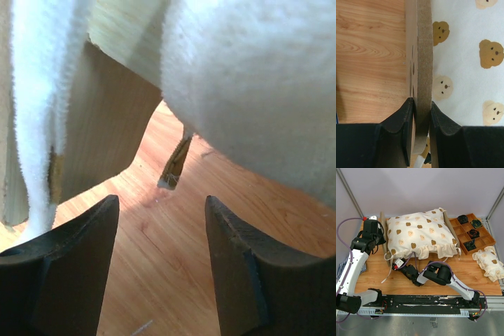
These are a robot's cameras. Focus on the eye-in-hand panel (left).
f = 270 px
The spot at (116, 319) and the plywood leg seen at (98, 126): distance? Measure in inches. I'd say 4.0 in.
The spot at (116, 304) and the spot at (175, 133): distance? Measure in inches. I'd say 6.8 in.
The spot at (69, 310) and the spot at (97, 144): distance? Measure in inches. I'd say 2.7 in.
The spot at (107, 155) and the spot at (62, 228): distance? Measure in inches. I'd say 2.0 in.
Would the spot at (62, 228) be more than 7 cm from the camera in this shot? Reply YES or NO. YES.
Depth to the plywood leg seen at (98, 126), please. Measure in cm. 11.6 cm.
